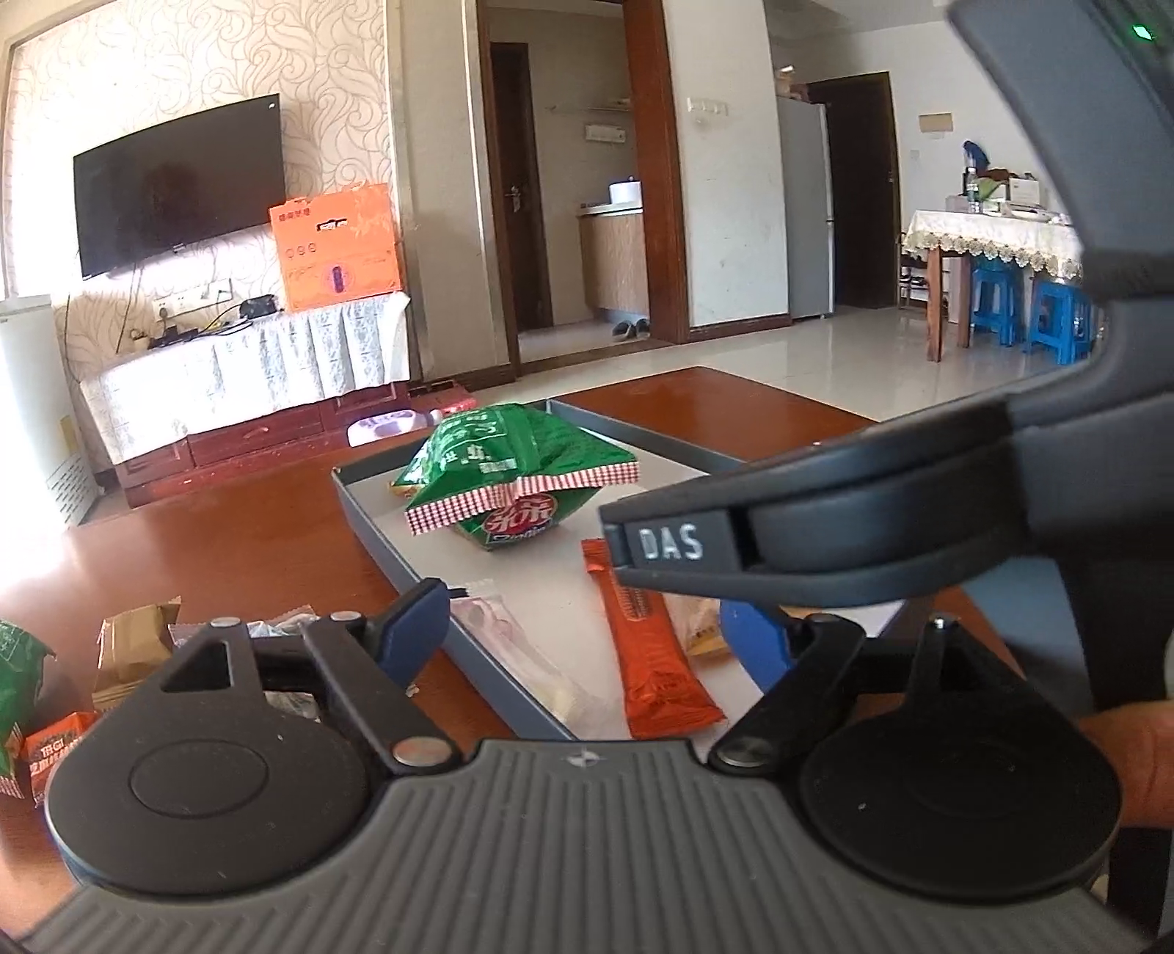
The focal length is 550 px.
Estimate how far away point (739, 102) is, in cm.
281.1
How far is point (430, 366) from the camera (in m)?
2.413
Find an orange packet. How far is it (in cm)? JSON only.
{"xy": [666, 700], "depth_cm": 17.6}
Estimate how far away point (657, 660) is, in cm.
19.8
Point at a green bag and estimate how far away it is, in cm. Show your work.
Location: (503, 472)
Endpoints: (407, 518), (583, 431)
Apparent size = √((583 - 407)² + (518 - 431)²) = 196 px
Physical size ≈ 10.0 cm
Depth = focal length · physical size / apparent size = 550 · 10.0 / 196 = 28.1 cm
